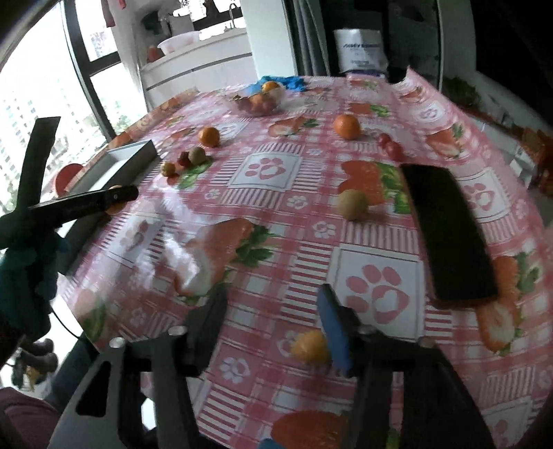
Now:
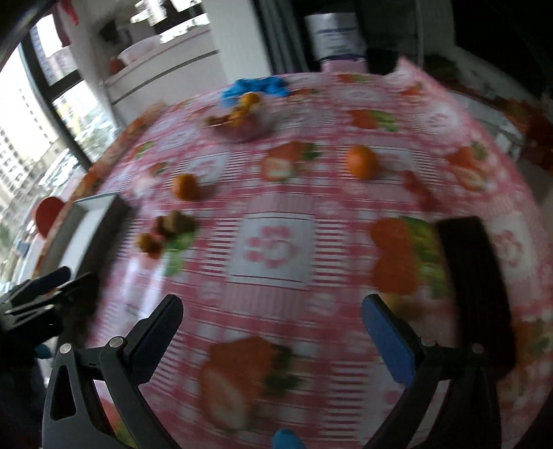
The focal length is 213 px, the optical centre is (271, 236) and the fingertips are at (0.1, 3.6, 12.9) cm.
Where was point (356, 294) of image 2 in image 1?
[325, 198]
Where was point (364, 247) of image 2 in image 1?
[337, 173]
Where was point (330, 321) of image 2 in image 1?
[302, 212]
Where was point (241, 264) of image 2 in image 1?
[240, 177]
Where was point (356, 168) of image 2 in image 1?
[340, 129]
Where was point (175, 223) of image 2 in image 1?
[196, 155]
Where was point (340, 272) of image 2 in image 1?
[315, 185]
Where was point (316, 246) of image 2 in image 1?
[300, 170]
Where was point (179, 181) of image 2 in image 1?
[205, 131]
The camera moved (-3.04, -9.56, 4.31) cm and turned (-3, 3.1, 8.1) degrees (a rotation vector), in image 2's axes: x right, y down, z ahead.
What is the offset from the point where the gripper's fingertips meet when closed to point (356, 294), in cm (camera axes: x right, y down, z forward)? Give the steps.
Same point in image 1: (325, 198)
Lens distortion: small
With the camera's turn undone = (325, 198) rotated by (3, -3.1, -8.1) degrees = (307, 180)
Shift in y = 180 − 294 = -114 px
Pixels from centre = 180 − 236 = -56 px
Depth = (focal length × move down − pixels from centre × move ahead) ÷ shift = (213 × (-9.56) − (-56) × 4.31) ÷ (-114) = (-2036.28 − (-241.36)) ÷ (-114) = -1794.92 ÷ (-114) = 15.7 cm
Right of the camera ≈ 6.9 cm
Down from the camera ≈ 4.7 cm
From the fingertips = (right, down, depth) − fingertips = (6.9, 4.7, 15.7) − (0.1, 3.6, 12.9) = (6.8, 1.1, 2.8) cm
Between the fingers? no
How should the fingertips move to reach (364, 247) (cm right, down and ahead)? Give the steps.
Same point in image 1: (337, 173)
Lens distortion: too large to triangulate
Depth by eye ≈ 16.8 cm
Right of the camera ≈ 7.9 cm
Down from the camera ≈ 1.0 cm
From the fingertips = (right, down, depth) − fingertips = (7.9, 1.0, 16.8) − (0.1, 3.6, 12.9) = (7.8, -2.6, 3.9) cm
Between the fingers? no
